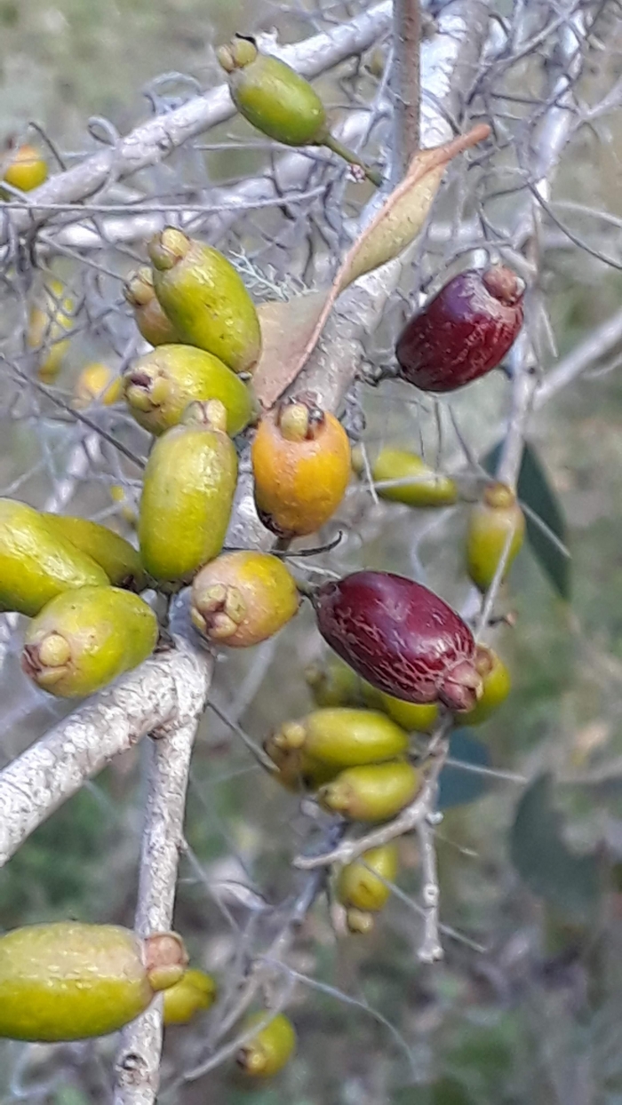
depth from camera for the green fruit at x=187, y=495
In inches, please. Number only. 5.2
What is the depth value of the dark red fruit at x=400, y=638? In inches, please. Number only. 5.6
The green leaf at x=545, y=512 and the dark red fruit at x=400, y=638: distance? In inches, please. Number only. 3.5
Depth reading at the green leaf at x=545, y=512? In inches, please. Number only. 9.0
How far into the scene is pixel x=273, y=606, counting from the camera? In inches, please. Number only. 5.4
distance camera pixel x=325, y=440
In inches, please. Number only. 5.4
